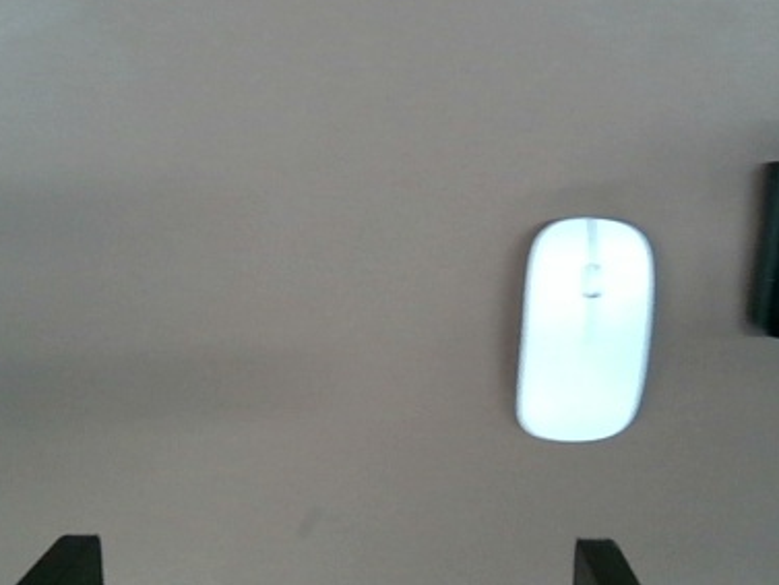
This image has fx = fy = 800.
[request] In the real world, how wide is the mouse at (585,327) (centimetres)? Round it.
[reply] 6 cm
[request] How long do you think the mouse at (585,327) is (centimetres)? Round it.
[reply] 11 cm
